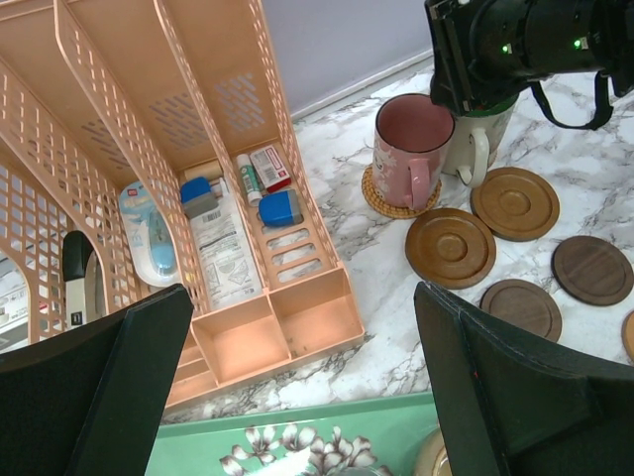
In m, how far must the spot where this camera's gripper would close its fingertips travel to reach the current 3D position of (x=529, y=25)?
0.235

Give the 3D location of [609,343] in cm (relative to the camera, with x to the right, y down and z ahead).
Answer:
(32.0, 11.1, 42.5)

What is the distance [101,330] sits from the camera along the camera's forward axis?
94 millimetres

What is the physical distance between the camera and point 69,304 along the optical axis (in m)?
0.441

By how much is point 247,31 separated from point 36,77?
0.718ft

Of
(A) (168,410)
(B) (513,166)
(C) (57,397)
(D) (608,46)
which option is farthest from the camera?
(B) (513,166)

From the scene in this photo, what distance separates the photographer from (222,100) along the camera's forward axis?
1.583 ft

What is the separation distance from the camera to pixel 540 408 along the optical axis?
66 millimetres

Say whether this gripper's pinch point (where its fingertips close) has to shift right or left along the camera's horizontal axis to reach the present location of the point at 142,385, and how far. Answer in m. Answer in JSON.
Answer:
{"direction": "left", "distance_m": 0.043}

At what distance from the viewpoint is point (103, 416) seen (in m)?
0.090

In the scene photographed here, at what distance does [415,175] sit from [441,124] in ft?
0.257

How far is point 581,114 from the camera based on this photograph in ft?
1.871

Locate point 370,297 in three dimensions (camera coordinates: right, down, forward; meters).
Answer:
(0.061, 0.066, 0.470)

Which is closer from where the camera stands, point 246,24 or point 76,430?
point 76,430

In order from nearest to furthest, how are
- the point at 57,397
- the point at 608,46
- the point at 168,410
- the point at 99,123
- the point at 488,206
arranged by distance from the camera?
1. the point at 57,397
2. the point at 608,46
3. the point at 168,410
4. the point at 99,123
5. the point at 488,206

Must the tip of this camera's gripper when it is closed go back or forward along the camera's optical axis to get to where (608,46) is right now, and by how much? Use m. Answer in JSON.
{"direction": "forward", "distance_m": 0.068}

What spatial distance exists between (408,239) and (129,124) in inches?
13.65

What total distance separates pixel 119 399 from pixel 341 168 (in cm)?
49.3

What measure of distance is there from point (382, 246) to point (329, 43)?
0.305 metres

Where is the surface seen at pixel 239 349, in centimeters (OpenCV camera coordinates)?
(-9.0, 11.7, 42.9)

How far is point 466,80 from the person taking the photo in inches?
12.43

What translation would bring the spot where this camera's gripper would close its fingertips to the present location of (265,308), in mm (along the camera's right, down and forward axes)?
(-52, 52, 271)

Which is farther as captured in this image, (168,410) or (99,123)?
(99,123)

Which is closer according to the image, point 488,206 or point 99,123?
point 99,123

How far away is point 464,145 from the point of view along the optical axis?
18.73 inches

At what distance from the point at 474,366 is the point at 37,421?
3.63 inches

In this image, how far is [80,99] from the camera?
0.422 meters
